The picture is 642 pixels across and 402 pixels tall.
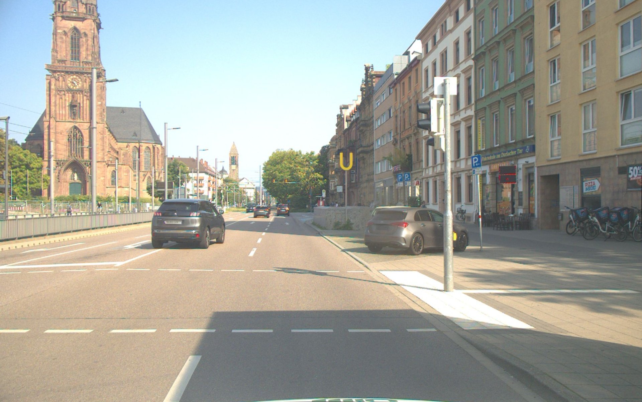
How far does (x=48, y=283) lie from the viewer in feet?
32.7

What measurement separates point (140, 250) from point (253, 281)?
824 cm

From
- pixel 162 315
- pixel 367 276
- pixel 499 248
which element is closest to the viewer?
pixel 162 315

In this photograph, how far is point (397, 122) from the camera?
6306 centimetres

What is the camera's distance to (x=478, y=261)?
1508 centimetres

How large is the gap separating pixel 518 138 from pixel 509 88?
3.28m

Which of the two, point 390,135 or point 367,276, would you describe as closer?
point 367,276

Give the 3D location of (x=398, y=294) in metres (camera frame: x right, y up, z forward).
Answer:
(1.21, -1.55, 9.07)

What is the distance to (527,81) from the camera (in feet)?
101

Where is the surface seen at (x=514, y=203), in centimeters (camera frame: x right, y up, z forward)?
(1125, -32, 3219)

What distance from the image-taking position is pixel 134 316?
280 inches

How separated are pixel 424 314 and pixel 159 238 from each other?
1142 centimetres

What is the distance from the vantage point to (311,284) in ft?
33.4

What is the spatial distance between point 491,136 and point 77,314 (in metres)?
32.6

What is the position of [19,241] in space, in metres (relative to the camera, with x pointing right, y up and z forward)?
(-12.25, -1.65, 21.59)

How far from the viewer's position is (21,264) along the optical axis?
45.8ft

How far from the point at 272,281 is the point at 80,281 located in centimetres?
362

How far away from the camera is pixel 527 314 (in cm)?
742

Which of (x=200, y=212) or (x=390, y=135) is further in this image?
(x=390, y=135)

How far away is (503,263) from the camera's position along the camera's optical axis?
1413 cm

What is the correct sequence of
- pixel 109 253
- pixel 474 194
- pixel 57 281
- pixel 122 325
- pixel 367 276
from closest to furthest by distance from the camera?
pixel 122 325, pixel 57 281, pixel 367 276, pixel 109 253, pixel 474 194

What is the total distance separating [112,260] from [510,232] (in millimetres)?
19644

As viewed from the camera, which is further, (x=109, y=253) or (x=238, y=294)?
(x=109, y=253)
